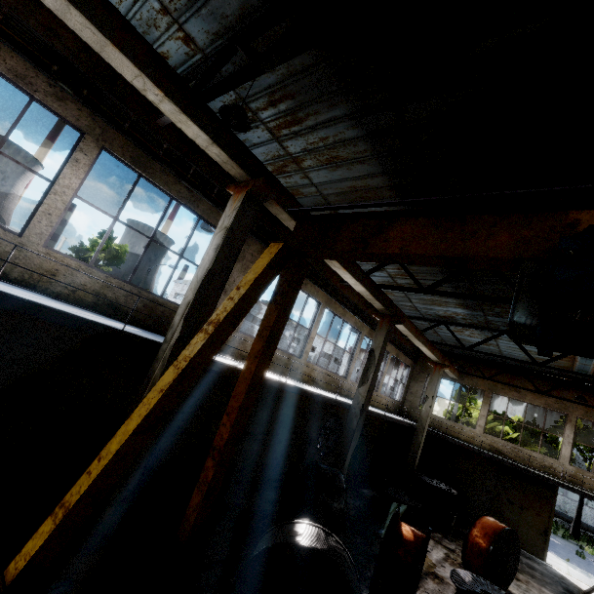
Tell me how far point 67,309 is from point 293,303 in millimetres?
3896

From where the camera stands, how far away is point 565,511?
30.9 m

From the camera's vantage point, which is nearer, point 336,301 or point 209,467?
point 209,467

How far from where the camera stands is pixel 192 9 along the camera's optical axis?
5499mm

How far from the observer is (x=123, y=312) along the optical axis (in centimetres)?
794

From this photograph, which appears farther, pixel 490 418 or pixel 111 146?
pixel 490 418

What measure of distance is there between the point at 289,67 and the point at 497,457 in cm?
1970

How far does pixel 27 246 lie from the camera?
6464 mm

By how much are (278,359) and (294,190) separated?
6331mm

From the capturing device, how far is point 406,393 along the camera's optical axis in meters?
22.6

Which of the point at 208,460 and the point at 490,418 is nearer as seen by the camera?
the point at 208,460

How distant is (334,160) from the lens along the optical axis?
7.79 metres

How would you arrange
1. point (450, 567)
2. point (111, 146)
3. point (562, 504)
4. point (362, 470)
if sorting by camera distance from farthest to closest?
point (562, 504), point (362, 470), point (450, 567), point (111, 146)

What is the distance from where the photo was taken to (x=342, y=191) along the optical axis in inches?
349

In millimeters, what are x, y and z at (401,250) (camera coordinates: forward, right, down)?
(4239, 1430, -634)

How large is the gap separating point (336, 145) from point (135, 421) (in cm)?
684

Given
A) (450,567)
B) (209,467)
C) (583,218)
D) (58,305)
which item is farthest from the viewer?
(450,567)

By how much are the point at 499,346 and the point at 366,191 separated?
13.9m

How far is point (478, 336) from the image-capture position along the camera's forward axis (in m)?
16.6

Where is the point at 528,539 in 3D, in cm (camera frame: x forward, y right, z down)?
(1631, 1237, 1297)

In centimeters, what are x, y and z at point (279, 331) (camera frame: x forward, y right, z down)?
(576, -31, 64)

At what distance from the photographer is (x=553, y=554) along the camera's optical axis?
19.3 m

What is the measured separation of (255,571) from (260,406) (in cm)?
715
